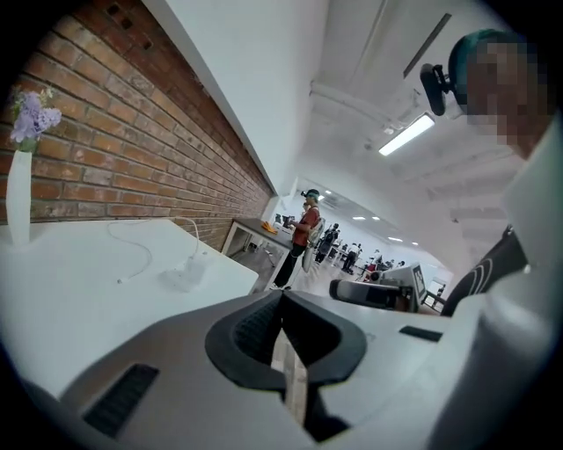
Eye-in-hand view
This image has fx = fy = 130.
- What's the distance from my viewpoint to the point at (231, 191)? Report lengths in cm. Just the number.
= 125.0
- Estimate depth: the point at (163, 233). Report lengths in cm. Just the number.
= 47.8
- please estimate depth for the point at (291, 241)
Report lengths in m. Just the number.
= 1.905
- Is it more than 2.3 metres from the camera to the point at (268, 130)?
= no
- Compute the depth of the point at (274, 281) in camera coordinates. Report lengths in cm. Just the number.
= 182.8
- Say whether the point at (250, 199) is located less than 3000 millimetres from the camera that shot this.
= yes
